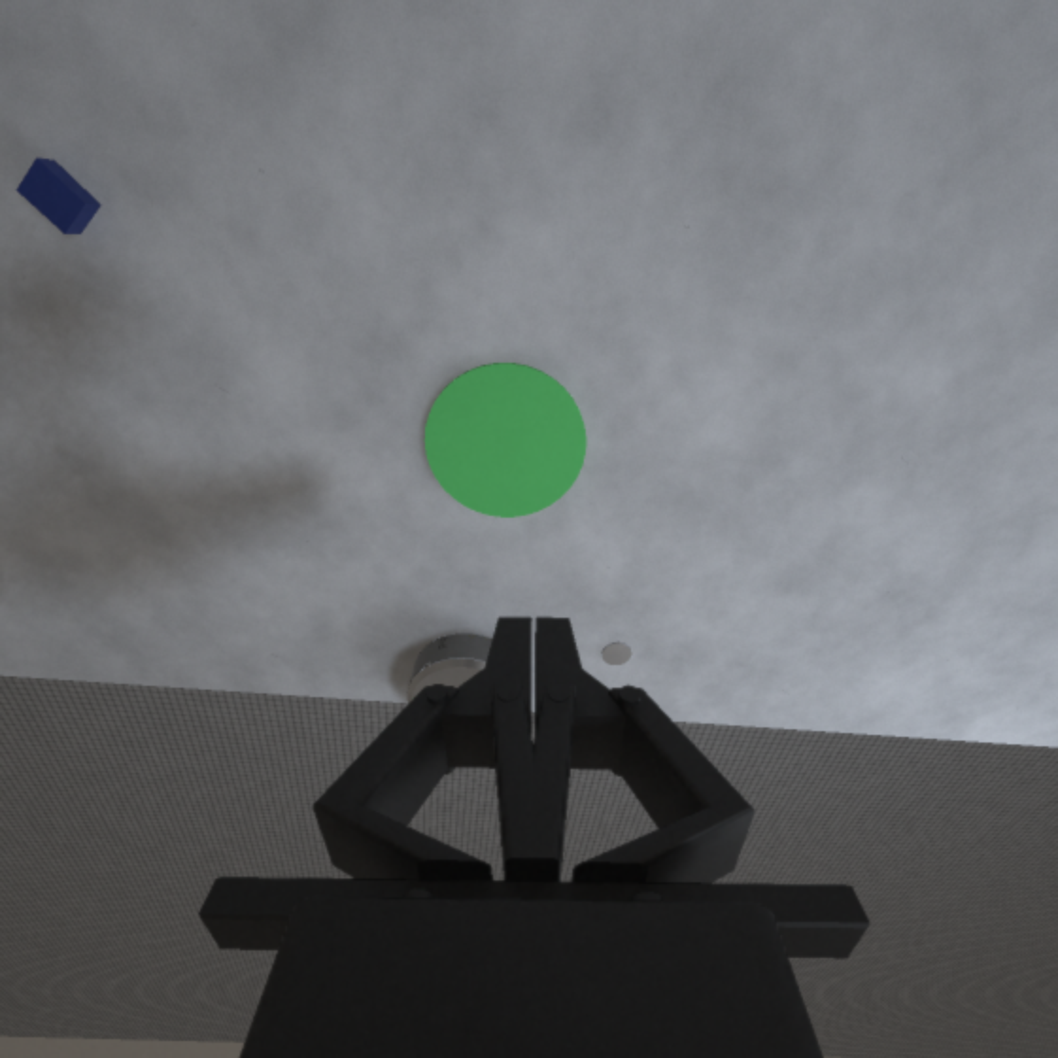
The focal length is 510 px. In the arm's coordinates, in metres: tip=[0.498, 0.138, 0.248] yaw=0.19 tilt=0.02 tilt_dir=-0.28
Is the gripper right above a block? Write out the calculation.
Block: at (57, 197)
Where the gripper would land: (527, 420)
Offset right in the picture ≈ -0.221 m
Offset up in the picture ≈ 0.110 m
Picture right, in the arm's axes = (cos(yaw), sin(yaw)) = (cos(0.19), sin(0.19)) = (0.982, 0.189)
Picture up, in the arm's axes = (-sin(yaw), cos(yaw)) = (-0.189, 0.982)
Move = offset right × picture right + offset up × picture up = -0.221 × (0.982, 0.189) + 0.110 × (-0.189, 0.982) = (-0.238, 0.066) m
New position = tip + move = (0.498, 0.138) + (-0.238, 0.066) = (0.260, 0.204) m
Distance to move = √((-0.238)² + 0.066²) = 0.247 m
Lined up (within 0.02 m)? 0.247 ≥ 0.02, so no
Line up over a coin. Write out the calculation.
Coin: at (616, 654)
Where the gripper would land: (527, 420)
Offset right in the picture ≈ 0.070 m
Offset up in the picture ≈ -0.190 m
Picture right, in the arm's axes = (cos(yaw), sin(yaw)) = (cos(0.19), sin(0.19)) = (0.982, 0.189)
Picture up, in the arm's axes = (-sin(yaw), cos(yaw)) = (-0.189, 0.982)
Move = offset right × picture right + offset up × picture up = 0.070 × (0.982, 0.189) + (-0.190) × (-0.189, 0.982) = (0.105, -0.173) m
New position = tip + move = (0.498, 0.138) + (0.105, -0.173) = (0.603, -0.035) m
Distance to move = √(0.105² + (-0.173)²) = 0.202 m
Lined up already (within 0.02 m)? 0.202 ≥ 0.02, so no
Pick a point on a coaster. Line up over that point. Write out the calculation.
Coaster: at (505, 439)
Where the gripper would land: (527, 420)
Offset right in the picture ≈ -0.013 m
Offset up in the picture ≈ -0.012 m
Picture right, in the arm's axes = (cos(yaw), sin(yaw)) = (cos(0.19), sin(0.19)) = (0.982, 0.189)
Picture up, in the arm's axes = (-sin(yaw), cos(yaw)) = (-0.189, 0.982)
Move = offset right × picture right + offset up × picture up = -0.013 × (0.982, 0.189) + (-0.012) × (-0.189, 0.982) = (-0.010, -0.014) m
New position = tip + move = (0.498, 0.138) + (-0.010, -0.014) = (0.488, 0.124) m
Distance to move = √((-0.010)² + (-0.014)²) = 0.017 m
Lined up already (within 0.02 m)? 0.017 < 0.02, so yes
